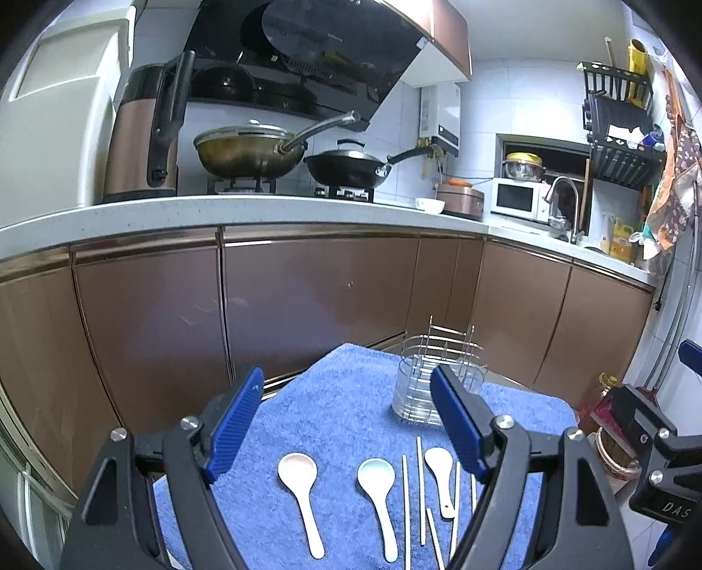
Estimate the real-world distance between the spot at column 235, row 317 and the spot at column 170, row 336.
129 millimetres
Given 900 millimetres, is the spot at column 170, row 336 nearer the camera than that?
Yes
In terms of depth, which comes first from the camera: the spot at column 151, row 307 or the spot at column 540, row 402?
The spot at column 151, row 307
